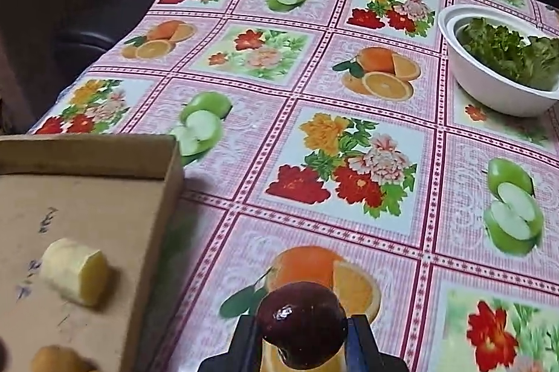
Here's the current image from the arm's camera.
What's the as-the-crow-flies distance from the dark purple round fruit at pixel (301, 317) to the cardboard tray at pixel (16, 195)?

About 26 cm

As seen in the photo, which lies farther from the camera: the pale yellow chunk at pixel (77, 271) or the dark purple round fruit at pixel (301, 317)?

The pale yellow chunk

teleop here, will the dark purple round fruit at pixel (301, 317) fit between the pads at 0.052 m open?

Yes

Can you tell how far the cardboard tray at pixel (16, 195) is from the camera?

About 23 cm

